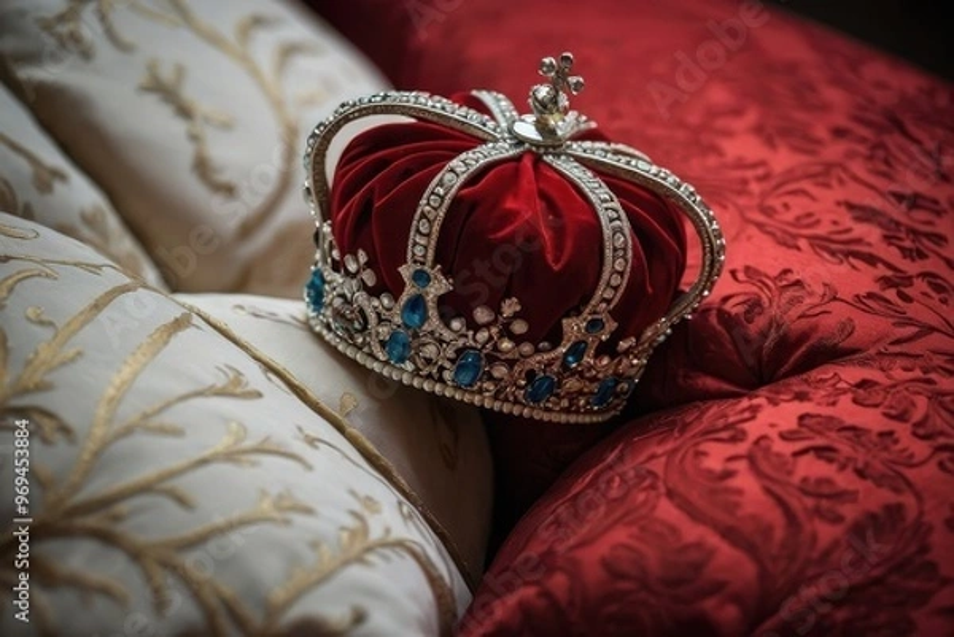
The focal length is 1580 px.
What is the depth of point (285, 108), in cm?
99.7
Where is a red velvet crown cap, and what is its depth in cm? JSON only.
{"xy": [503, 231], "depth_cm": 77.0}
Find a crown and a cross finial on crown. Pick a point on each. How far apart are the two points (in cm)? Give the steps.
Crown: pixel (503, 329), depth ≈ 79.2 cm
Cross finial on crown: pixel (552, 105), depth ≈ 82.1 cm
Offset across the image ≈ 11.9 cm
Depth offset = 82.1 - 79.2 = 2.9 cm
Straight-line distance = √(offset across the image² + depth offset²) = √(11.9² + 2.9²) = 12.2 cm
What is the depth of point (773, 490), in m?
0.710
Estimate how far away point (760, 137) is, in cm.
96.2
